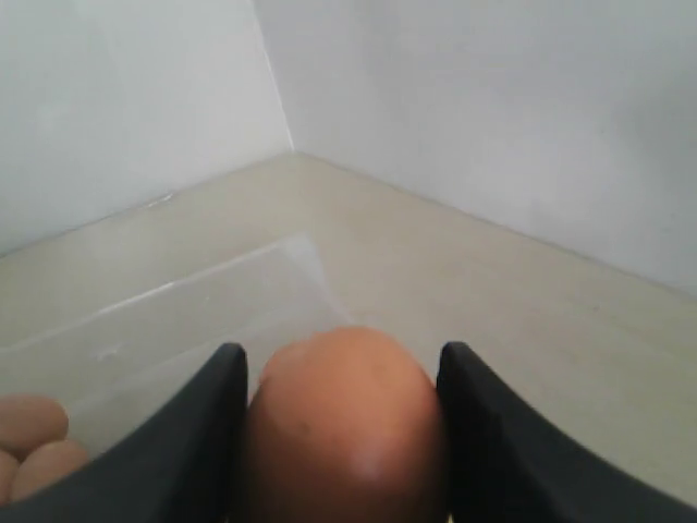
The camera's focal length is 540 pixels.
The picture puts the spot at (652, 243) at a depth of 38 centimeters.
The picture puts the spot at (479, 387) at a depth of 10 centimeters.
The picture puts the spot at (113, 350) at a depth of 41 centimeters.
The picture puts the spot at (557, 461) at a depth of 8 centimeters.
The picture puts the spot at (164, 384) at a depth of 40 centimeters.
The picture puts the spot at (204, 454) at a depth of 9 centimeters.
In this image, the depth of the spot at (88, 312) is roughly 56 centimeters.
